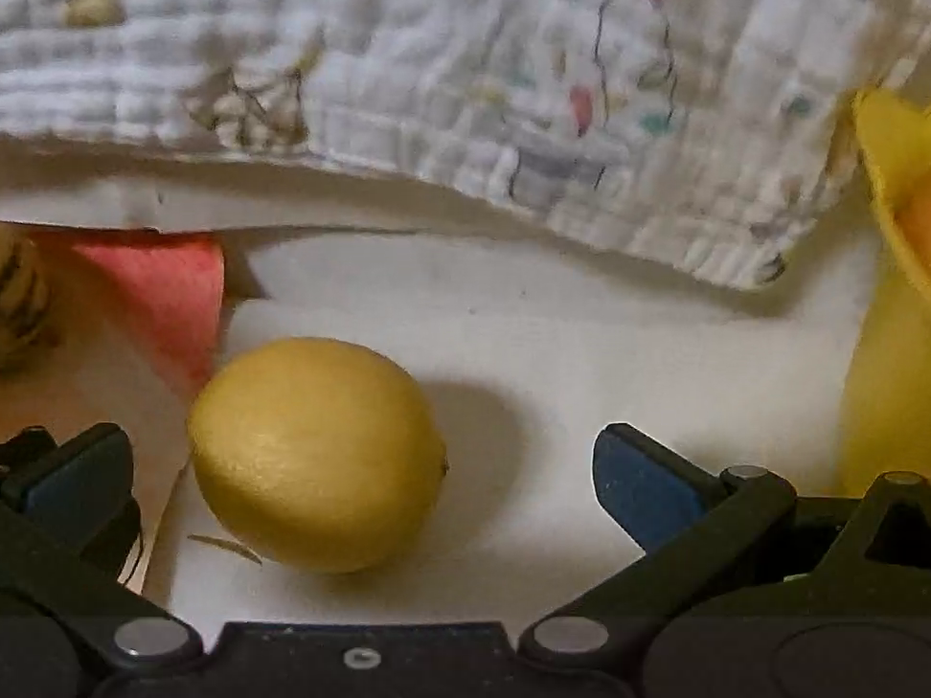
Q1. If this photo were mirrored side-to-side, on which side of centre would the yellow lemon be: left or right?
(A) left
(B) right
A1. B

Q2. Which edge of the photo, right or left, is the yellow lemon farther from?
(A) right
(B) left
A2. A

